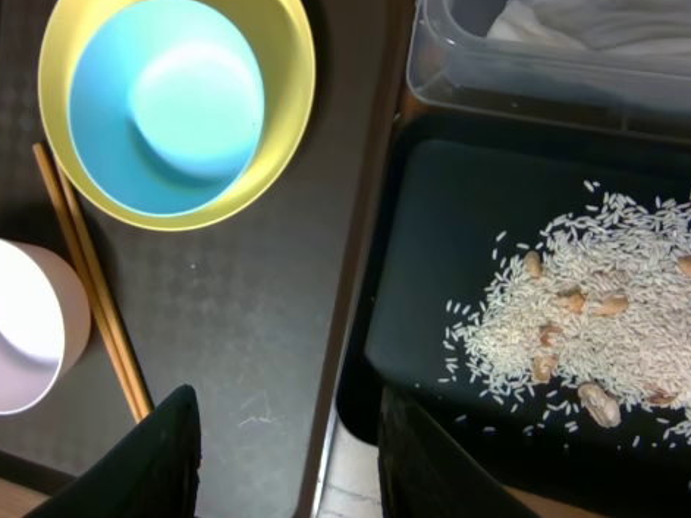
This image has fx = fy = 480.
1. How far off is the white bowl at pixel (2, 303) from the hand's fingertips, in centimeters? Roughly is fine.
34 centimeters
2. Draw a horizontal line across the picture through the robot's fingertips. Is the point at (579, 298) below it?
nope
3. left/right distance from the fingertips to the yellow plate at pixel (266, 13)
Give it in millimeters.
12 millimeters left
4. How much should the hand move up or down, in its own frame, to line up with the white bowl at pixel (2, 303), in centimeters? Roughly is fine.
11 centimeters down
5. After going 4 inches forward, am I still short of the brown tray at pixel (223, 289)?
yep
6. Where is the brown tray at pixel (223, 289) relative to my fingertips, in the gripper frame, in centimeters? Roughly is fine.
4 centimeters left, 8 centimeters down, 21 centimeters forward
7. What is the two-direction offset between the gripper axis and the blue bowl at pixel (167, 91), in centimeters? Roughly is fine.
8 centimeters left, 4 centimeters up
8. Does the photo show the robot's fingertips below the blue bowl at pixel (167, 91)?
yep
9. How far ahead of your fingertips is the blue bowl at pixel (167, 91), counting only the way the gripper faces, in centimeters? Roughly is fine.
25 centimeters
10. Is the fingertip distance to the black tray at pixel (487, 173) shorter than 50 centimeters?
yep
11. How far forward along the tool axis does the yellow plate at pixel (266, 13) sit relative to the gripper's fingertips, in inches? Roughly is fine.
10 inches
